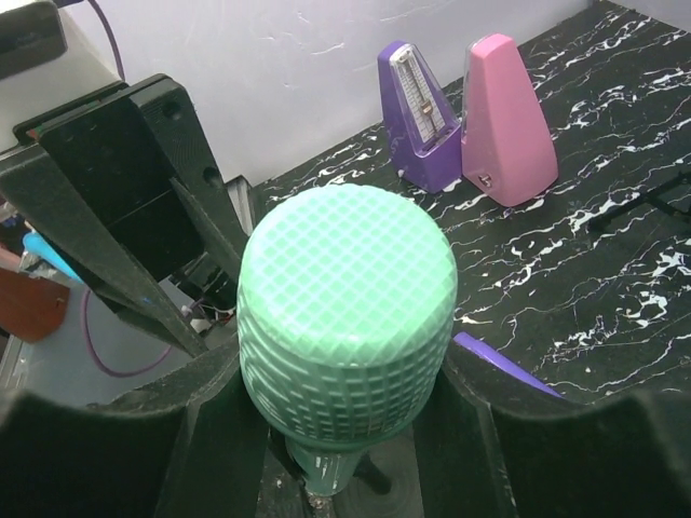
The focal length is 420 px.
Depth reading at point (x=183, y=249) in centimetres? Roughly is fine. 24 centimeters
Depth reading at point (x=570, y=58) in centimetres? Roughly is fine. 69 centimeters
Depth reading at point (x=185, y=208) in centimetres? Roughly is fine. 22 centimeters
Depth reading at point (x=594, y=137) in centimetres? Roughly is fine. 57 centimeters
Depth reading at point (x=394, y=367) in centimetres? Roughly is fine. 6 centimeters
